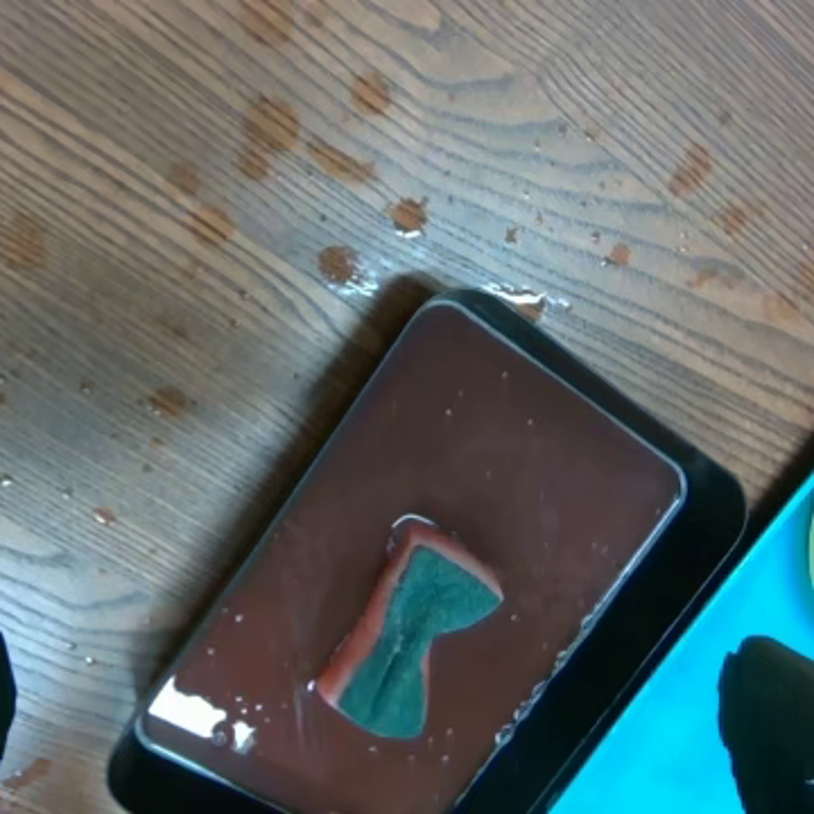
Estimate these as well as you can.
On the wrist cam picture, the turquoise tray at (x=654, y=769) is away from where the fingers aim, vertically, by 0.283 m down.
To line the gripper up with the green-and-rust sponge at (x=439, y=591), it needs to move 0.032 m to the right.
The sideways correction needed to align the end effector with the turquoise tray at (x=654, y=769) is 0.157 m to the right.
The forward distance from the fingertips along the gripper's axis to the green-and-rust sponge at (x=439, y=591) is 0.190 m.
